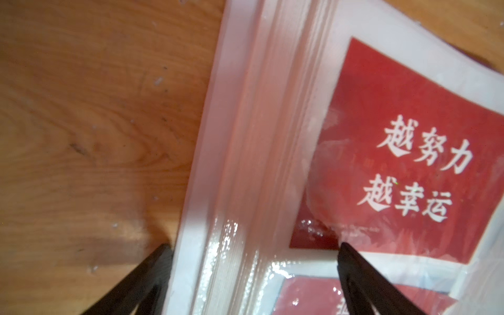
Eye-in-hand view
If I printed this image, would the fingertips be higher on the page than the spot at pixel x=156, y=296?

yes

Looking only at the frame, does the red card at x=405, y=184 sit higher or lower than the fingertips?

higher

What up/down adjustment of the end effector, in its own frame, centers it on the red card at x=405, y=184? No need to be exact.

3 cm up

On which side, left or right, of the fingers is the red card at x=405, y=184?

right

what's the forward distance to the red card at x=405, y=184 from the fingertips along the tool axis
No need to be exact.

roughly 2 cm

